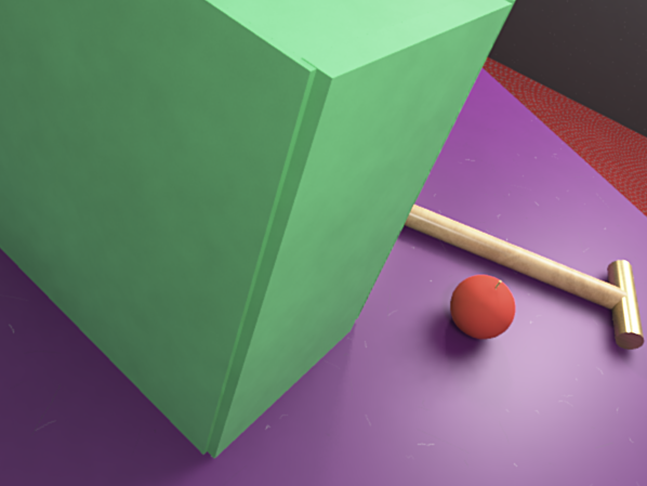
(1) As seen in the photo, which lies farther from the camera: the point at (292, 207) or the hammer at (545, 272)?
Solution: Between the point at (292, 207) and the hammer at (545, 272), the object deeper in the scene is the hammer at (545, 272).
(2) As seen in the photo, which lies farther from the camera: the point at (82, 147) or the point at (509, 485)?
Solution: Between the point at (82, 147) and the point at (509, 485), the object deeper in the scene is the point at (509, 485).
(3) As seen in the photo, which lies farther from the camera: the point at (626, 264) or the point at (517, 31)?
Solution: Between the point at (626, 264) and the point at (517, 31), the object deeper in the scene is the point at (517, 31).
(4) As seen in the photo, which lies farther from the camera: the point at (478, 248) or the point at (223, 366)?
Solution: Between the point at (478, 248) and the point at (223, 366), the object deeper in the scene is the point at (478, 248).
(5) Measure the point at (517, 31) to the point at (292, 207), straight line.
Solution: The real-world distance between the point at (517, 31) and the point at (292, 207) is approximately 107.5 in.
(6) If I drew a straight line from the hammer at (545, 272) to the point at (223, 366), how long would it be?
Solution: distance from the hammer at (545, 272) to the point at (223, 366) is roughly 16.2 in
